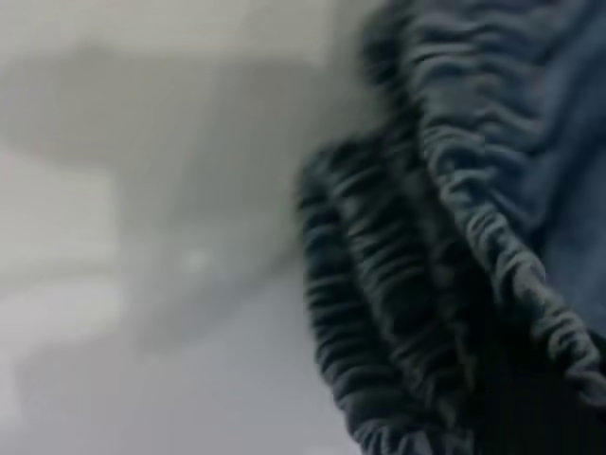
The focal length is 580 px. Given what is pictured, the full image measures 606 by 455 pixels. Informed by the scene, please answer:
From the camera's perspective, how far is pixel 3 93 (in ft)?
0.448

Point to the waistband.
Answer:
(380, 284)

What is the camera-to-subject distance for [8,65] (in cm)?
13.7
